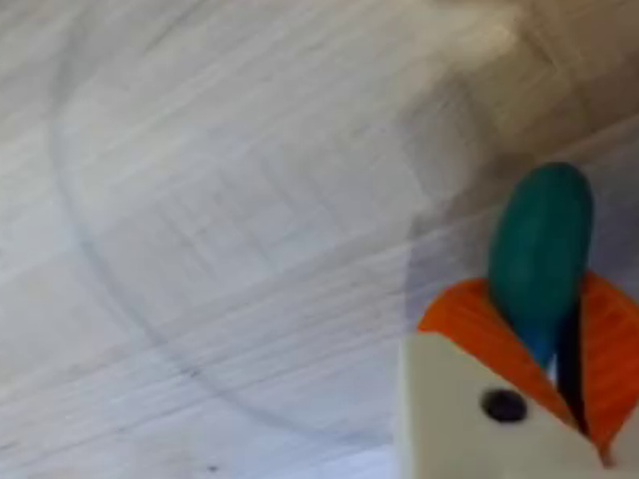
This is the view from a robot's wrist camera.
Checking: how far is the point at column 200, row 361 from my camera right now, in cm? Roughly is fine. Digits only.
26
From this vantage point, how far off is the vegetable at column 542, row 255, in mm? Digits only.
176
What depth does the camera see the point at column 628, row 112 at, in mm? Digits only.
180
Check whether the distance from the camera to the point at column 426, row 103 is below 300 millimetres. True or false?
True.
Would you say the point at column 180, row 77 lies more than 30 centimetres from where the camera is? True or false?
False.
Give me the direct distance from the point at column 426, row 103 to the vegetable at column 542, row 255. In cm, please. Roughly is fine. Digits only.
6
